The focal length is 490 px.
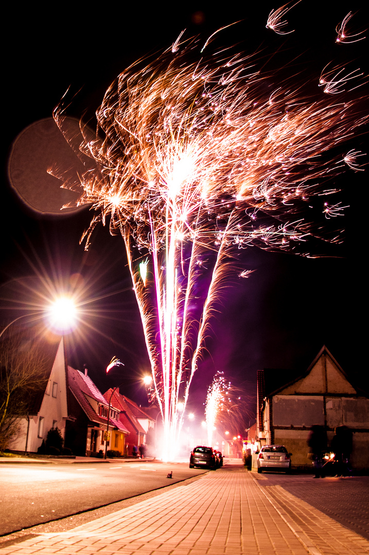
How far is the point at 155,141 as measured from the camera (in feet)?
53.0

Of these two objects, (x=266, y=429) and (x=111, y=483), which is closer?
(x=111, y=483)

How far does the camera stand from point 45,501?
791 cm

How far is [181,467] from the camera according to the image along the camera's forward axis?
97.1 ft

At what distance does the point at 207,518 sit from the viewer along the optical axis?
7.11 meters

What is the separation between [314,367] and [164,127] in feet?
78.5

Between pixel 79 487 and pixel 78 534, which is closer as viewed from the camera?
pixel 78 534

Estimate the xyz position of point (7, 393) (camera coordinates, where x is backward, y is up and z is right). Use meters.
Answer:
(-26.77, -6.39, -9.75)

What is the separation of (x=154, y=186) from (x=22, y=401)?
55.7 feet

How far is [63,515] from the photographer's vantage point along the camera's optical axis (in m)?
6.87

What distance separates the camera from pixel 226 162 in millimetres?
16047

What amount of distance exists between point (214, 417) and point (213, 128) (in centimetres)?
4147

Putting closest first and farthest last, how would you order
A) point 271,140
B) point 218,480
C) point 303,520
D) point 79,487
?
1. point 303,520
2. point 79,487
3. point 271,140
4. point 218,480

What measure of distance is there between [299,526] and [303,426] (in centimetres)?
2876

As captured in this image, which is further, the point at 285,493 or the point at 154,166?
the point at 154,166

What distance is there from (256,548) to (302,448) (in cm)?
3020

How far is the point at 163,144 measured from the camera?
53.5 ft

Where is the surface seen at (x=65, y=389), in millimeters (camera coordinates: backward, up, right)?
(-38156, -8787, -9373)

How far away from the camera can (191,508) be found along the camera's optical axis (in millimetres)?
8227

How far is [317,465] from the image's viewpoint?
1894 cm

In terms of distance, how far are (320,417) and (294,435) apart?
7.06 ft

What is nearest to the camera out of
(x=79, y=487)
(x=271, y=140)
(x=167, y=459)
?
(x=79, y=487)

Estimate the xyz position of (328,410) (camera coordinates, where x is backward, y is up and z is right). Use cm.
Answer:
(-3331, -912, 988)
